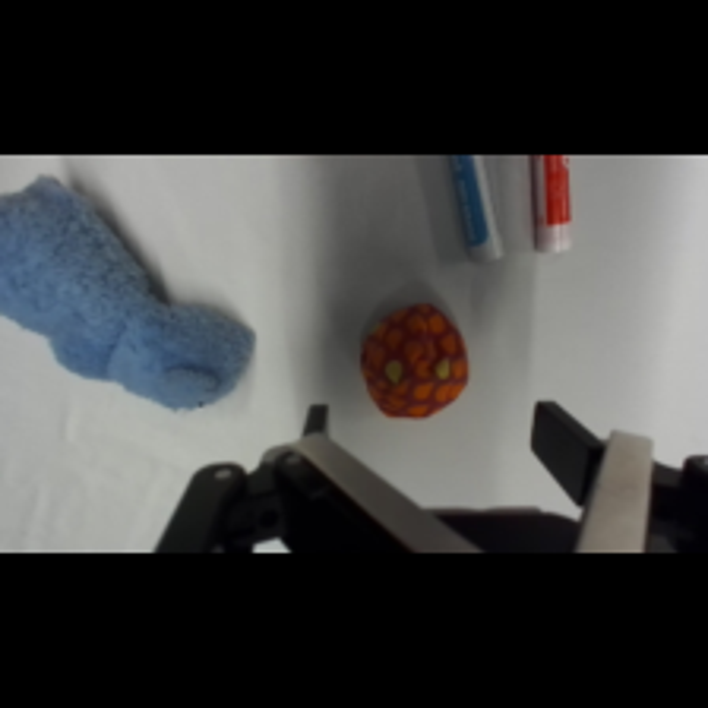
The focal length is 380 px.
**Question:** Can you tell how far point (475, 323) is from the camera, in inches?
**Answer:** 9.9

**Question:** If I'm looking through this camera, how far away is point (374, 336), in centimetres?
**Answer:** 22.4

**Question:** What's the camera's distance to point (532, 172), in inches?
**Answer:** 8.9

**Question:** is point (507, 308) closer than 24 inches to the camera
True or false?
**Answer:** true

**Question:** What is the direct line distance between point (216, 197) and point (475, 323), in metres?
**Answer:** 0.181

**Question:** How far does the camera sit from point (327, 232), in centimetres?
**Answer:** 23.6

